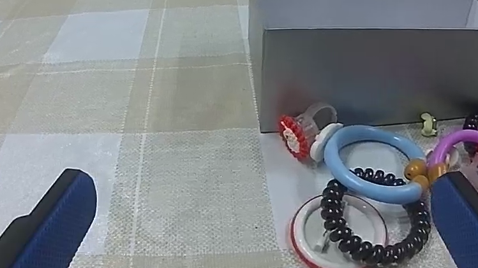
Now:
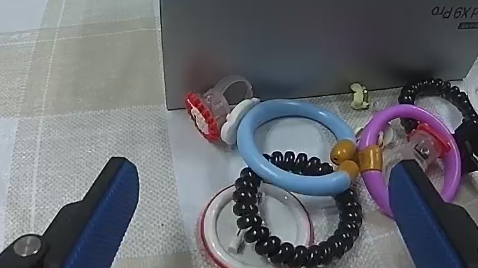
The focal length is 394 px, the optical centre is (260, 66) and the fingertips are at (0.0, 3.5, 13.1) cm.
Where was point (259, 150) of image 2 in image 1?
[344, 165]
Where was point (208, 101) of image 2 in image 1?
[299, 123]
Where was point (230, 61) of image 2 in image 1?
[319, 88]
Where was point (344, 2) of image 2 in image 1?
[414, 39]
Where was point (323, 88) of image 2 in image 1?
[398, 117]
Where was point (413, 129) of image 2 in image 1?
[476, 152]
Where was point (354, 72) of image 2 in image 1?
[424, 101]
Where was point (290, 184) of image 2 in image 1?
[371, 192]
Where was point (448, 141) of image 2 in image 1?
out of view
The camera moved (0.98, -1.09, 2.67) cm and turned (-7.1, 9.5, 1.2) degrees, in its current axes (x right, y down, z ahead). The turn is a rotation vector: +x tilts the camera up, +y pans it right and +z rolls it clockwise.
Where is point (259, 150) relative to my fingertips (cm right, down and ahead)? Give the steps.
In image 1: (344, 165)
Lens distortion: small
Without the rotation = (344, 165) rotated by (7.1, -9.5, -1.2) degrees = (278, 112)
Shift in y = 112 - 150 = -38 px
Pixels from centre = 112 - 66 = 46 px
Depth = (focal length * move down - pixels from centre * move ahead) / shift = (394 * (-1.09) - 46 * 2.67) / (-38) = (-429.46 - 122.82) / (-38) = -552.28 / (-38) = 14.5 cm
Right of the camera = (x - centre x) * depth / focal length = (259 - 260) * 14.5 / 394 = 0.0 cm
Down from the camera = (y - centre y) * depth / focal length = (150 - 66) * 14.5 / 394 = 3.1 cm
From the fingertips = (right, down, depth) - fingertips = (0.0, 3.1, 14.5) - (0.0, 3.5, 13.1) = (0.0, -0.4, 1.4) cm
If I closed now, would that point be between the fingertips? maybe
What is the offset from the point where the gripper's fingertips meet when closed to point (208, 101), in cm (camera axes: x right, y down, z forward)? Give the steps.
In image 1: (299, 123)
Lens distortion: small
Without the rotation = (299, 123) rotated by (7.1, -9.5, -1.2) degrees = (234, 73)
Shift in y = 73 - 101 = -28 px
Pixels from centre = 73 - 66 = 7 px
Depth = (focal length * move down - pixels from centre * move ahead) / shift = (394 * (-1.09) - 7 * 2.67) / (-28) = (-429.46 - 18.69) / (-28) = -448.15 / (-28) = 16.0 cm
Right of the camera = (x - centre x) * depth / focal length = (208 - 260) * 16.0 / 394 = -2.1 cm
Down from the camera = (y - centre y) * depth / focal length = (101 - 66) * 16.0 / 394 = 1.4 cm
From the fingertips = (right, down, depth) - fingertips = (-2.1, 1.4, 16.0) - (0.0, 3.5, 13.1) = (-2.1, -2.1, 2.9) cm
If I closed now, would that point be between the fingertips? no
